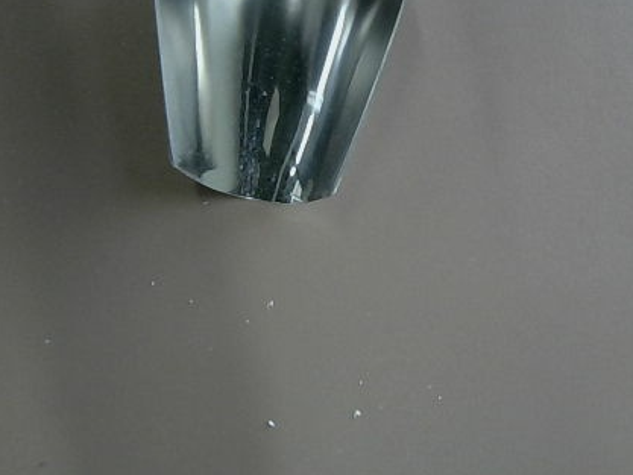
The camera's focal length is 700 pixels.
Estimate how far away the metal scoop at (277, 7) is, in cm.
26.9
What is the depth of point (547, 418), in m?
0.32
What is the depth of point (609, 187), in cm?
31.4
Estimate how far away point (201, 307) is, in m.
0.32
